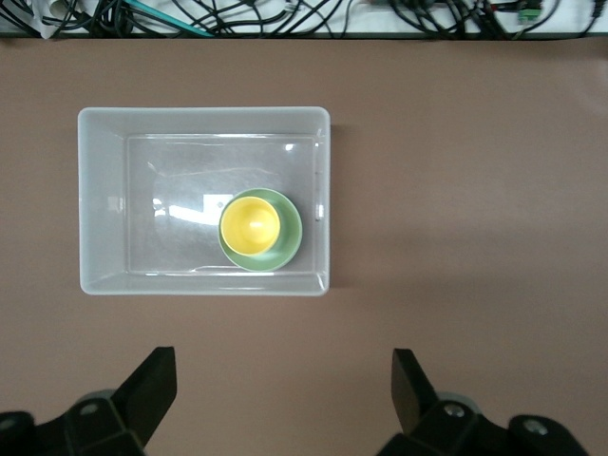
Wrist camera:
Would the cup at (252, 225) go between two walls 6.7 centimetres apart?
no
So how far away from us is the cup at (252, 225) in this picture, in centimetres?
50.4 centimetres
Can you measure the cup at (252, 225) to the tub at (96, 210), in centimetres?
21.5 centimetres
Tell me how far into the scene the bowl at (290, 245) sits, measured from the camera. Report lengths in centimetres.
53.2 centimetres
